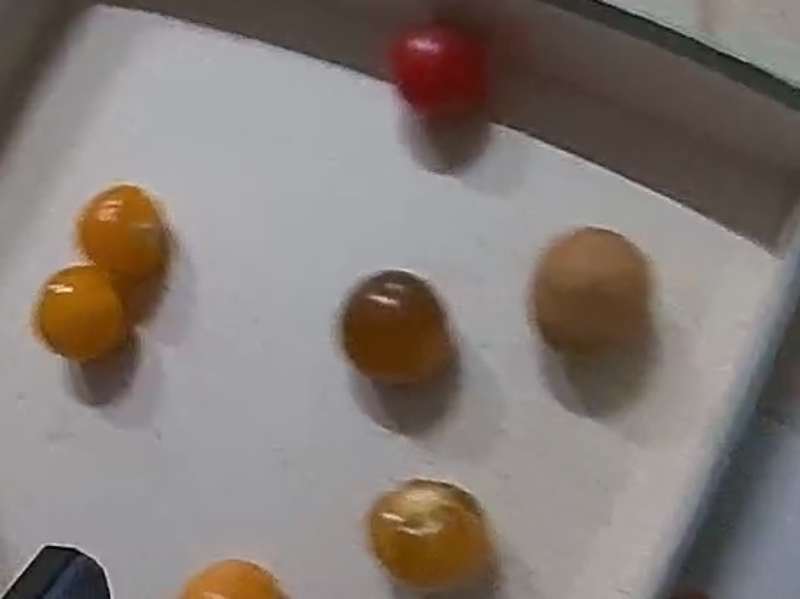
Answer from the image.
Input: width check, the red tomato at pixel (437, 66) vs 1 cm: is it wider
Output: Yes.
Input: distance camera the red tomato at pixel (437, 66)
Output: 18.3 cm.
